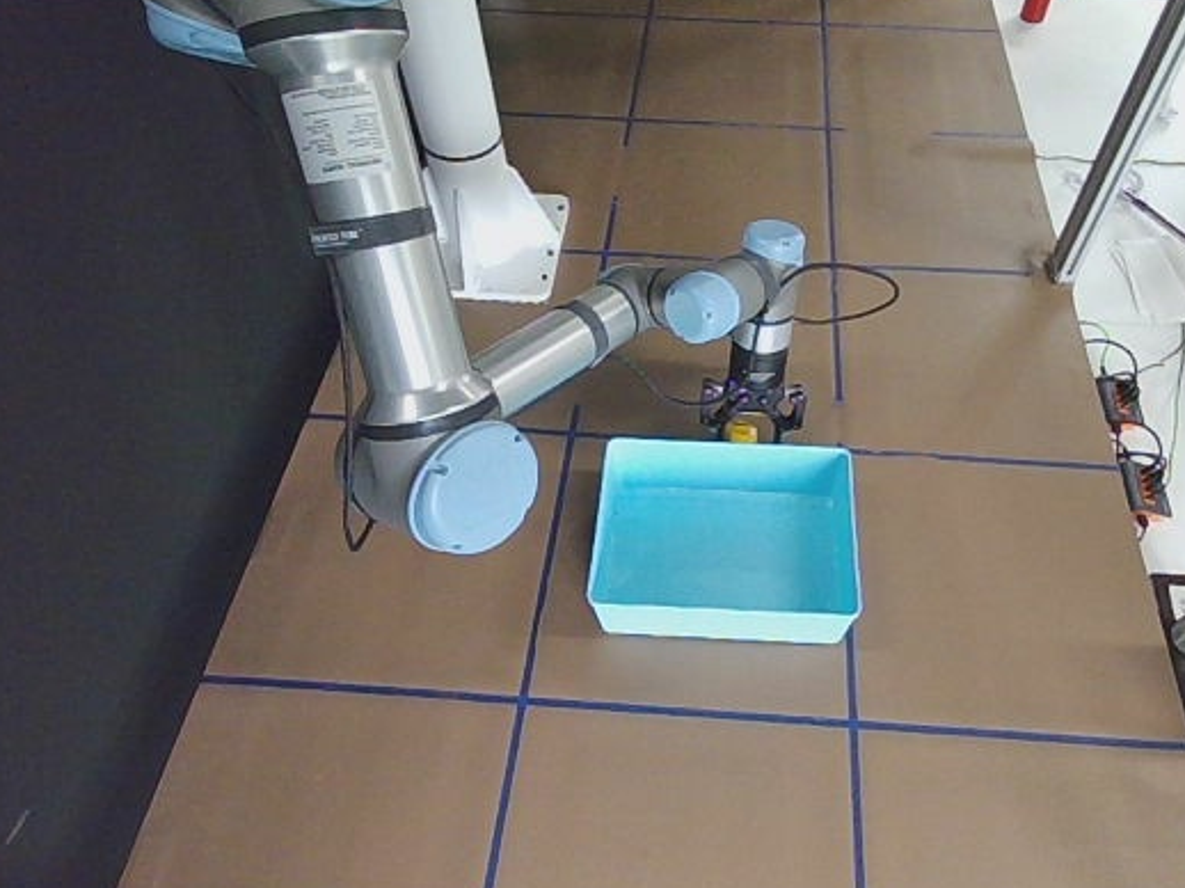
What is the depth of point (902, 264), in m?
1.469
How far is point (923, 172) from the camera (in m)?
1.622
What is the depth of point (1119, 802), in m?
0.956
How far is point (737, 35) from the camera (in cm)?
187.9
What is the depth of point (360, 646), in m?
1.063
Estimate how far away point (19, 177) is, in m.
0.784
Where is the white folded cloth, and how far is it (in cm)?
(1151, 278), 158.9 cm
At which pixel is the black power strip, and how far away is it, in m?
(1147, 497), 1.277 m
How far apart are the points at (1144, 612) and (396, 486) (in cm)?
93.6
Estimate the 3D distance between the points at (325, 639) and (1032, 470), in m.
0.991
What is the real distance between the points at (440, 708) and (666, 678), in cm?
27.5
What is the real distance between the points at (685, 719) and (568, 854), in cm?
19.6
